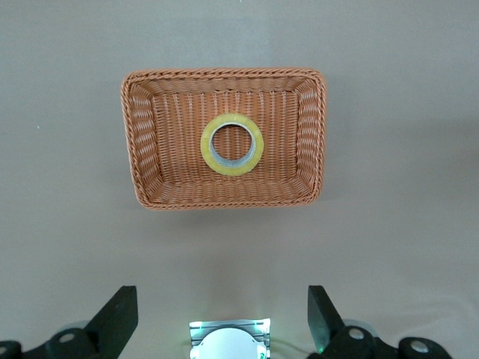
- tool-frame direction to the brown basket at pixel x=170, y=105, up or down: up
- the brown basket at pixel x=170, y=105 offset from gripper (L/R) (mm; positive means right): -122
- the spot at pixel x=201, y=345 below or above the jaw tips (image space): below
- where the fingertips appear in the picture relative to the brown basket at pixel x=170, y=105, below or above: below
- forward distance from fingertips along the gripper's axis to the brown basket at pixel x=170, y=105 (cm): 39
